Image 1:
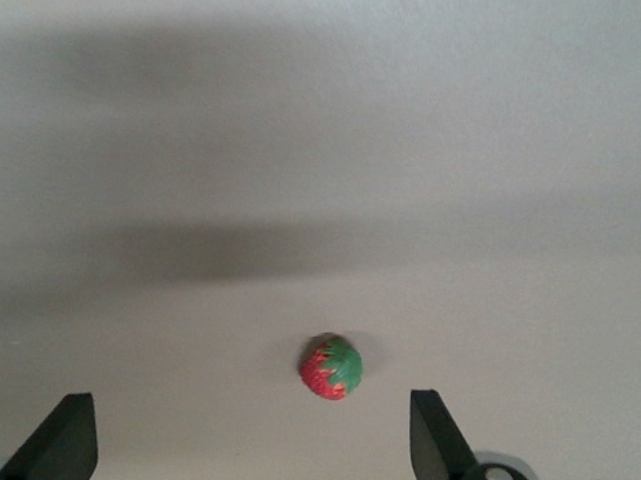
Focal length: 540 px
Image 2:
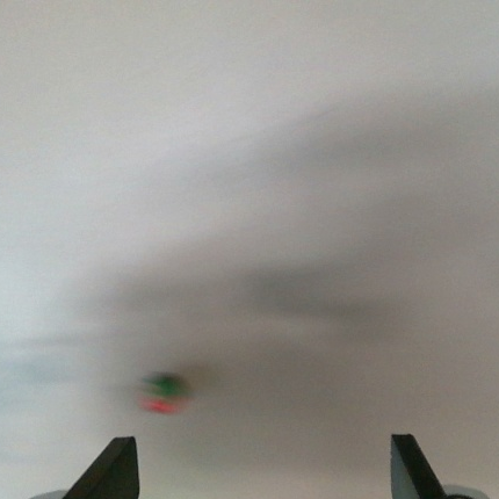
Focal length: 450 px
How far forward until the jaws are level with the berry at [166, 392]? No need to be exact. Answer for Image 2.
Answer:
Along the tool axis, the berry at [166, 392] sits beyond the tool tip by 25 centimetres.
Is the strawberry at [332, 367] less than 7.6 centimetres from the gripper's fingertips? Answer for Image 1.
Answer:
no
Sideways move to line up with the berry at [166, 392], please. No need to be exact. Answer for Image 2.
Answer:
Taken left-right from the claw, the berry at [166, 392] is located 11 centimetres left.
